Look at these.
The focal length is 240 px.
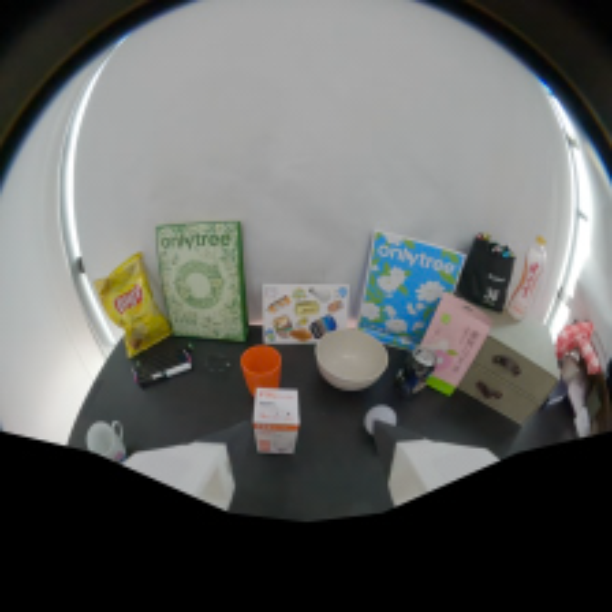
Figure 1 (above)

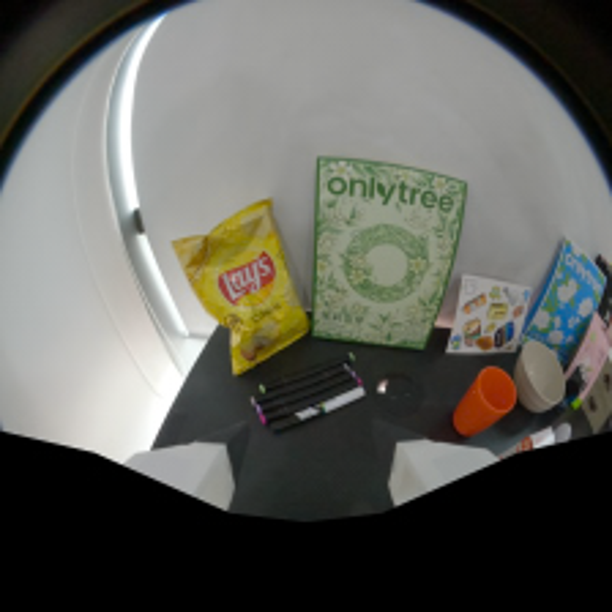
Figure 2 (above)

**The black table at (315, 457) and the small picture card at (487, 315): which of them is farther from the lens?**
The small picture card.

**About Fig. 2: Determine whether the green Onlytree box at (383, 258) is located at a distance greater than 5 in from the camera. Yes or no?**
Yes.

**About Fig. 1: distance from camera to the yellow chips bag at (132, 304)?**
18.5 in.

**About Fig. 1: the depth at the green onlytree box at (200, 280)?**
19.7 in.

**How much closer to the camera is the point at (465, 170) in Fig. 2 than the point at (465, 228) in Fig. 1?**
10.2 in.

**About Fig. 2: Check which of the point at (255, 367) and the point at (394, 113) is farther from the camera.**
The point at (255, 367).

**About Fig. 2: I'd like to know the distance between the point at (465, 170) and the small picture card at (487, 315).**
10.4 in.

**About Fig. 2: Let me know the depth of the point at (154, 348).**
18.8 in.

